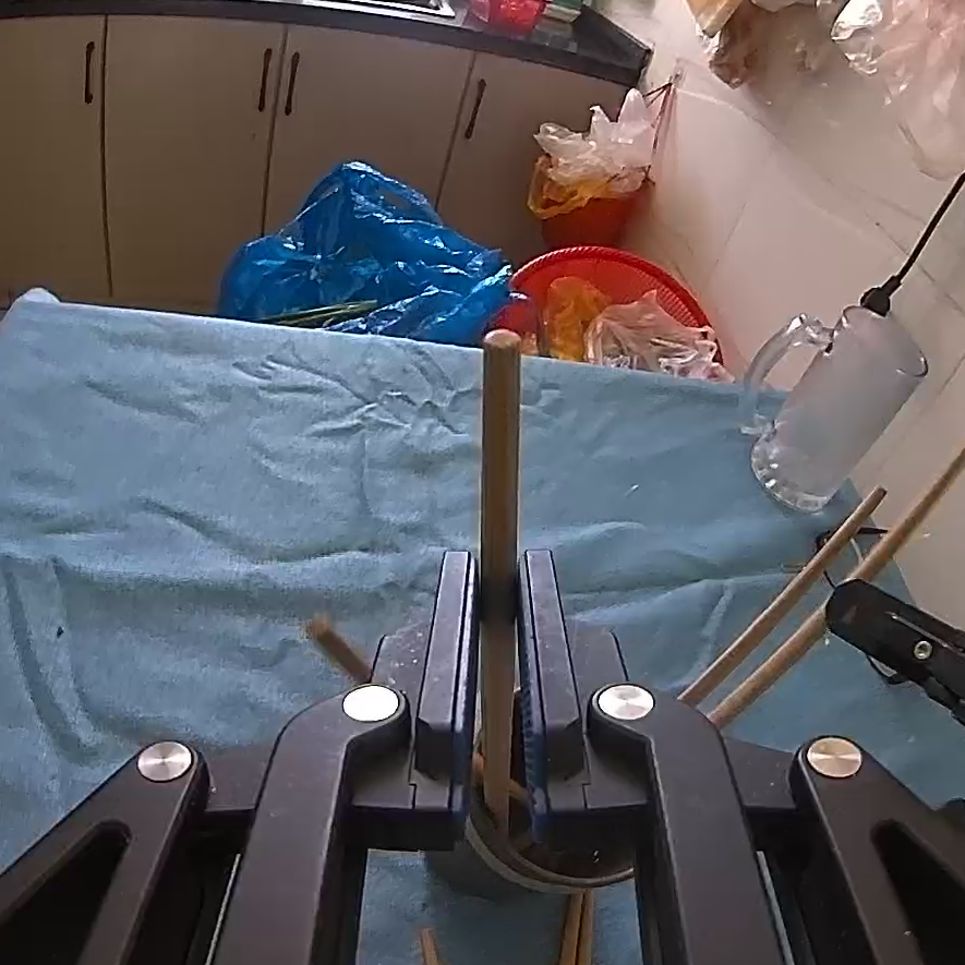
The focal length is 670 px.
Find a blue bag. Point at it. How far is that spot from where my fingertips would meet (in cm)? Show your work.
Where the fingertips would meet: pixel (498, 572), depth ≈ 13.1 cm
Blue bag: pixel (368, 239), depth ≈ 79.1 cm
Ahead = object depth - fingertip depth = 79.1 - 13.1 = 66.0 cm
Right of the fingertips ≈ -16.0 cm
Down from the fingertips ≈ -22.7 cm
Distance = √(ahead² + right² + down²) = √(66.0² + (-16.0)² + (-22.7)²) = 71.6 cm
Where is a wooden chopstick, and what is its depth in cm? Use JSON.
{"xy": [809, 574], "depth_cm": 20.5}
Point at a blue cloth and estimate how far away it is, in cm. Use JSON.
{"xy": [136, 505], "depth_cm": 33.3}
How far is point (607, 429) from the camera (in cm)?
49.7
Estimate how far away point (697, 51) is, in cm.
102.8
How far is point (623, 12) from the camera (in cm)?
131.3
